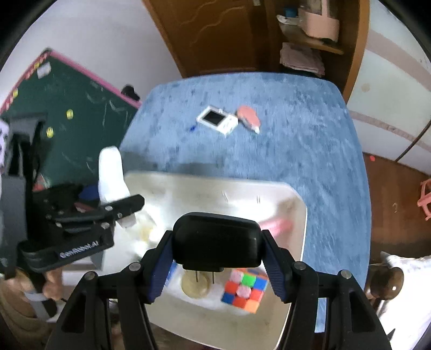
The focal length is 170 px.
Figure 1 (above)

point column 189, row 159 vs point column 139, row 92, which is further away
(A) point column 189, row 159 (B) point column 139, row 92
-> B
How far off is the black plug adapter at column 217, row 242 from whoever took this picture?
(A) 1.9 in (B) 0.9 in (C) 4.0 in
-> C
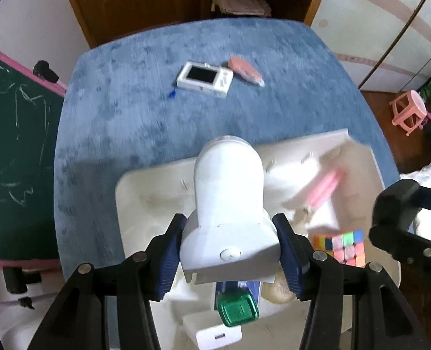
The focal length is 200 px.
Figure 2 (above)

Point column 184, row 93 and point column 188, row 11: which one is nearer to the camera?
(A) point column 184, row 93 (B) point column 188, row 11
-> A
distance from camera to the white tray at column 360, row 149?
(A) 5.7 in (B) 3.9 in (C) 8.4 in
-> C
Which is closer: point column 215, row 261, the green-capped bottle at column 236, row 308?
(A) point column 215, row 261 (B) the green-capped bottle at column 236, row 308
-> A
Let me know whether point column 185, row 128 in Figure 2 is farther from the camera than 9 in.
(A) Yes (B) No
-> A
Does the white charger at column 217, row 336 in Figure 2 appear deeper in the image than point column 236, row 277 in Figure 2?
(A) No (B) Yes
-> B
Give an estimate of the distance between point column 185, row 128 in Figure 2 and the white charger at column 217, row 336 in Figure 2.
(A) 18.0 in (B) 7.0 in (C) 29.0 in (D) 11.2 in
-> D
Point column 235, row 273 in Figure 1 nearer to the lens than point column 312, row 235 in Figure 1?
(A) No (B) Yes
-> B
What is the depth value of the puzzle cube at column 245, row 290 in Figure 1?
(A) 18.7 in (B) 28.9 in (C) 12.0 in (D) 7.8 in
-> D
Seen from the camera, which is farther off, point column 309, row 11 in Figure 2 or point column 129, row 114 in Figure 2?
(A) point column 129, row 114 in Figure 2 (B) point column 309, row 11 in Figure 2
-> B
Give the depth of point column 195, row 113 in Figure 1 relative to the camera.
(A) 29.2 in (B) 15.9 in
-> B
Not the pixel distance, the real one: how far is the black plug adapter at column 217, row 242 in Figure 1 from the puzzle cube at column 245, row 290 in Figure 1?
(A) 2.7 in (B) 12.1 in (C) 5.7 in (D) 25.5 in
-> C
